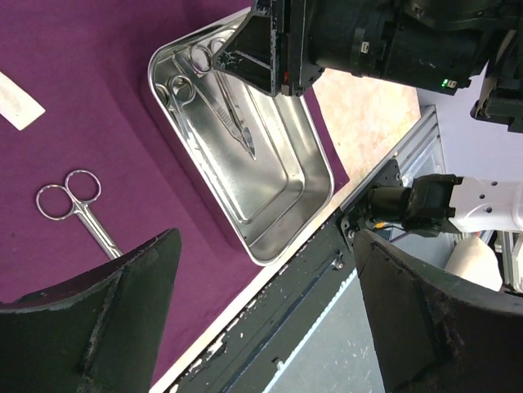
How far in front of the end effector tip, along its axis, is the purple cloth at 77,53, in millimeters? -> 168 millimeters
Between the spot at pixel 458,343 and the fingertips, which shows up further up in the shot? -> the fingertips
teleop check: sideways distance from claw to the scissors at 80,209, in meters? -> left 0.156 meters
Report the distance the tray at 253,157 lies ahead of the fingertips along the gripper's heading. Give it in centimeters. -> 20.0 centimeters
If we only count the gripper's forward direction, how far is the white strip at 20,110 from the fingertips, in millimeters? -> 115 millimeters
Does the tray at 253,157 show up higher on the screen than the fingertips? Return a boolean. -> true
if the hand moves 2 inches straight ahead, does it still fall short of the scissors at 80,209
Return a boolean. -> true
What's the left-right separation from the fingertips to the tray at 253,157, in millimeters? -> left 17 millimeters
